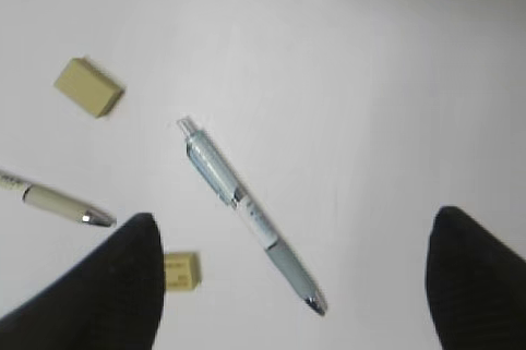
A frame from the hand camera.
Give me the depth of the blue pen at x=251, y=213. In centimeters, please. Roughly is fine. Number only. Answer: 32
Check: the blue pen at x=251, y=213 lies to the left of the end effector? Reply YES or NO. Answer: YES
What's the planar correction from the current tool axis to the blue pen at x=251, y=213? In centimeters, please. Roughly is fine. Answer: left: 2; down: 10
